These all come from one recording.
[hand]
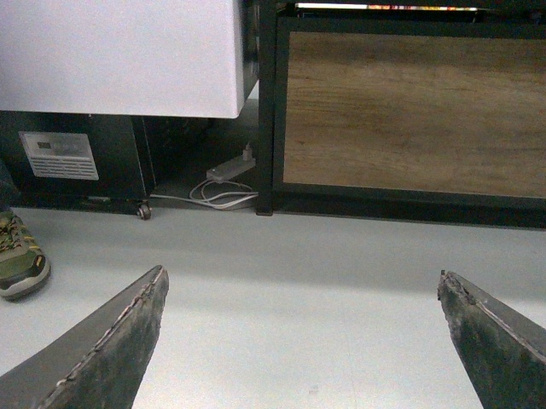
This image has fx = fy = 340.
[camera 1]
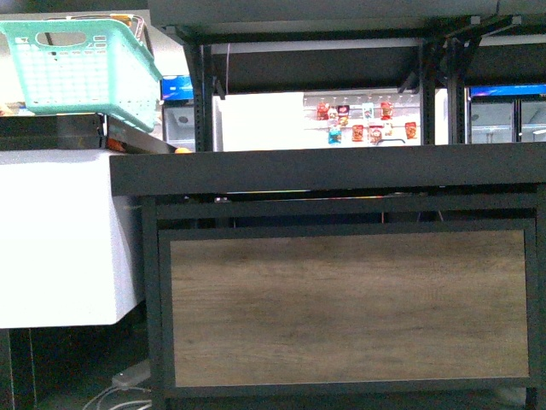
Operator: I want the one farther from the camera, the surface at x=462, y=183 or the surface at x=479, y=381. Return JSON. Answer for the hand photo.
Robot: {"estimate": "surface at x=462, y=183"}
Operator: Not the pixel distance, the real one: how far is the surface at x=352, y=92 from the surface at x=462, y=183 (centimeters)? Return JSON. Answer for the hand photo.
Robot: {"estimate_cm": 41.1}
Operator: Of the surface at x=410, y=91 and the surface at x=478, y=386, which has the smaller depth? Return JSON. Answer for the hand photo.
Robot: {"estimate": "surface at x=478, y=386"}
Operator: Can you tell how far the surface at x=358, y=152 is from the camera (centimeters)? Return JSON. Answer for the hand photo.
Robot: {"estimate_cm": 91.2}
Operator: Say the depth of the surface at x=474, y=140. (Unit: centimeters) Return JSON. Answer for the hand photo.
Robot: {"estimate_cm": 86.5}
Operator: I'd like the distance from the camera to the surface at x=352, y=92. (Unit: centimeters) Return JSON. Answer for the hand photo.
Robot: {"estimate_cm": 83.1}
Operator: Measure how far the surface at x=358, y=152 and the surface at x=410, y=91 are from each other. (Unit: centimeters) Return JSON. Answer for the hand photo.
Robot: {"estimate_cm": 19.2}
